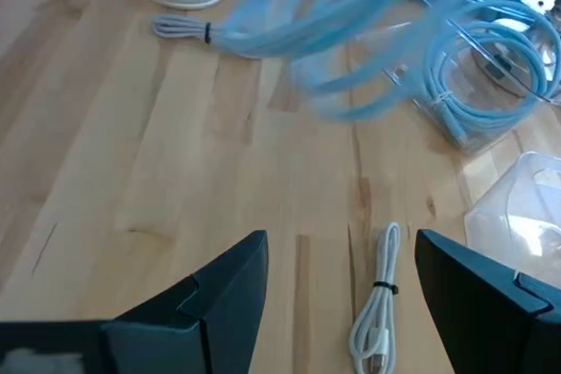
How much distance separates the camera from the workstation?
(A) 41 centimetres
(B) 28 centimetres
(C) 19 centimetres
B
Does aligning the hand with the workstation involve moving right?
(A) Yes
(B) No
B
